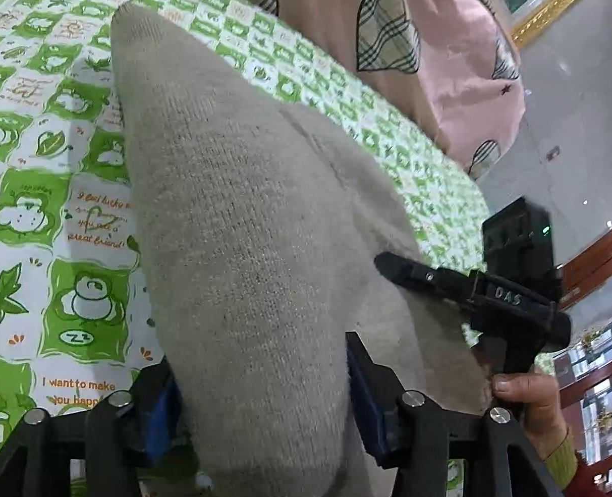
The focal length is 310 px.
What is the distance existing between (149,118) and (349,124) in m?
0.399

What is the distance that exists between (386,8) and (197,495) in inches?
27.94

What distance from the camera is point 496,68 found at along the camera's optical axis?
67.3 cm

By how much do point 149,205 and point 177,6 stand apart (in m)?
0.367

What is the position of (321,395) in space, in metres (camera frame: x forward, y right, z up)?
(0.088, 0.006, -0.045)

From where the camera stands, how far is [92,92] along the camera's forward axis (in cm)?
17.0

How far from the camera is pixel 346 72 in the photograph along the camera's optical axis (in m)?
0.553

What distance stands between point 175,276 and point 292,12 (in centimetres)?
55.6

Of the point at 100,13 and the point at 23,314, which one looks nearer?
the point at 23,314

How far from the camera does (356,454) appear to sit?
89 millimetres

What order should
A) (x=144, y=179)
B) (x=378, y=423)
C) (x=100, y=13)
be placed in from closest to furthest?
(x=378, y=423) < (x=144, y=179) < (x=100, y=13)

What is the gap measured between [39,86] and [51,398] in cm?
20.6

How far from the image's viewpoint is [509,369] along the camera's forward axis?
169 mm

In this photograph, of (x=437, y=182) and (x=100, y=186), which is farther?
(x=437, y=182)

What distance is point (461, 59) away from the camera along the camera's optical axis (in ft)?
2.063

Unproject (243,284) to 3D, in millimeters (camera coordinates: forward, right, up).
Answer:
(91, -18, -11)

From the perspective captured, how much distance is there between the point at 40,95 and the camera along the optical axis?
0.136 metres

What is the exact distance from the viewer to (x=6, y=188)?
0.337 feet

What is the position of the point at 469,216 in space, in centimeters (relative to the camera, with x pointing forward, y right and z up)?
(66.6, 39.0, 7.8)

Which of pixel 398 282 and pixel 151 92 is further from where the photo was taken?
pixel 398 282

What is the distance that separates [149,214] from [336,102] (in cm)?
43.6

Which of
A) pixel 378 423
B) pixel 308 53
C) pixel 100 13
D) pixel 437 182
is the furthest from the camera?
pixel 437 182

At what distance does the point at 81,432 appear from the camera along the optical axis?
5.6 cm
